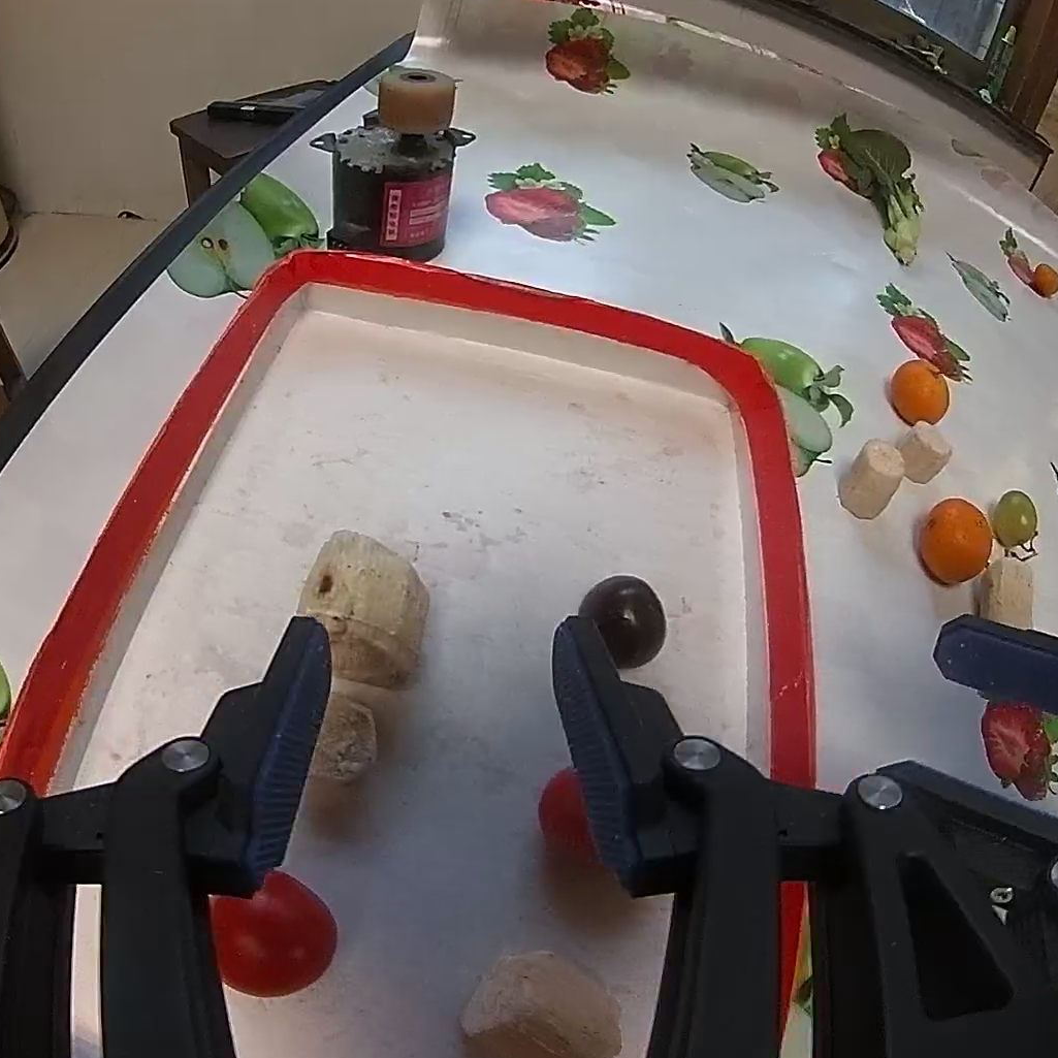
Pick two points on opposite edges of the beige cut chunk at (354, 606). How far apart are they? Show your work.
Physical span ≈ 3.3 cm
Endpoints: (301, 593), (424, 623)
Span in pixels = √((424 - 301)² + (623 - 593)²) = 127 px
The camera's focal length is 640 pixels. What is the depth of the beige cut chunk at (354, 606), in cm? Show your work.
Distance from the camera = focal length · physical span / span in pixels = 640 · 3.3 / 127 = 16.6 cm
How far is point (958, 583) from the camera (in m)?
0.21
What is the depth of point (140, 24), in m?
1.13
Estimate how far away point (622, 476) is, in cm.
22.8
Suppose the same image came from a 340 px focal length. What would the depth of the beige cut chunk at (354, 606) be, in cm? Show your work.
Distance from the camera = focal length · physical span / span in pixels = 340 · 3.3 / 127 = 8.8 cm
